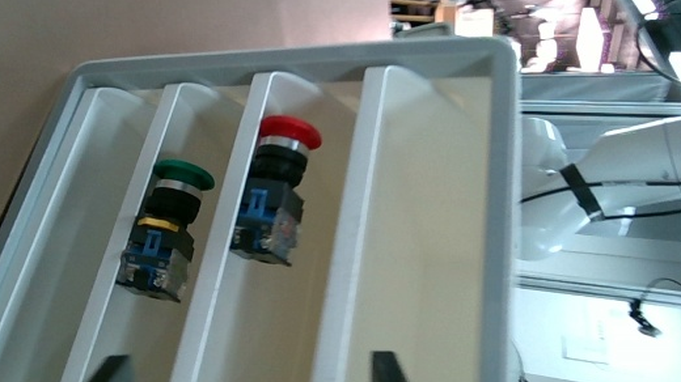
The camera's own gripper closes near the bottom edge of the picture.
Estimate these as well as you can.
- how far forward must the claw go to be level with the red-capped button at (295,128)
- 12.1 cm
- Estimate how far the red-capped button at (295,128) sits to the left or right of the gripper tips.
- right: 1.5 cm
- To line the tool tip up with the red-capped button at (295,128), do you move up or down in the image?
- up
